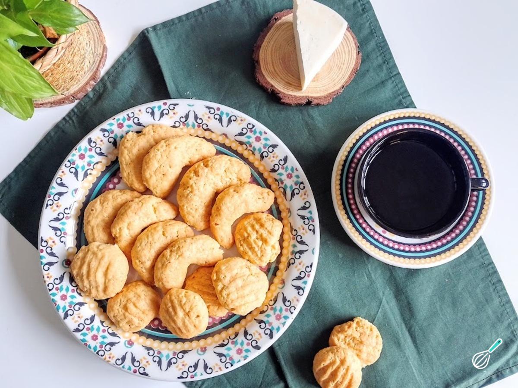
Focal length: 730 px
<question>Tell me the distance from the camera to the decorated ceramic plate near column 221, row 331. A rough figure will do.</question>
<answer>68 centimeters</answer>
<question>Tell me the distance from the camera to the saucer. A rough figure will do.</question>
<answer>68 centimeters</answer>
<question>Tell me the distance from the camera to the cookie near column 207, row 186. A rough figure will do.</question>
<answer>66 centimeters</answer>
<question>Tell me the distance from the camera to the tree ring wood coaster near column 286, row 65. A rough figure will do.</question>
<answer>70 centimeters</answer>
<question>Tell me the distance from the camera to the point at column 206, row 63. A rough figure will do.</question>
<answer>71 centimeters</answer>
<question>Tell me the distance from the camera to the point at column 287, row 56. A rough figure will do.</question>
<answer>70 centimeters</answer>
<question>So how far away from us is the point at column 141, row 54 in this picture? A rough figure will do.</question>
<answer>71 centimeters</answer>
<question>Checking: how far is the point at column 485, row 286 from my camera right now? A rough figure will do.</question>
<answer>72 centimeters</answer>
